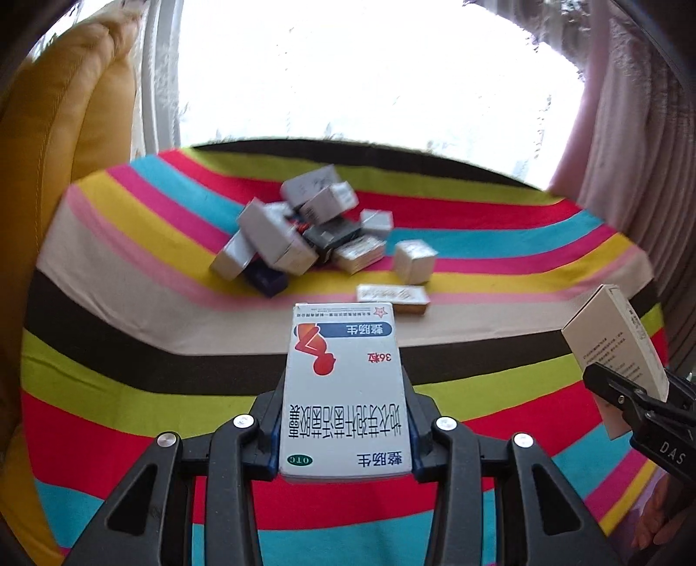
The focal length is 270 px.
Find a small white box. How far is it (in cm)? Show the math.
Position in the image: (414, 258)
Opposite edges: (393, 260), (434, 264)
Apparent size = √((434 - 393)² + (264 - 260)²) = 41 px
Actual size ≈ 5.2 cm
Depth = focal length × actual size / apparent size = 270 × 5.2 / 41 = 34.2 cm
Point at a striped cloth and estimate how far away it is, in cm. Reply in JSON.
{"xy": [503, 364], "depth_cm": 23.5}
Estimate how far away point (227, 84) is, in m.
0.352
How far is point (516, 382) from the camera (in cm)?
21.9
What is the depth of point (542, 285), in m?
0.345
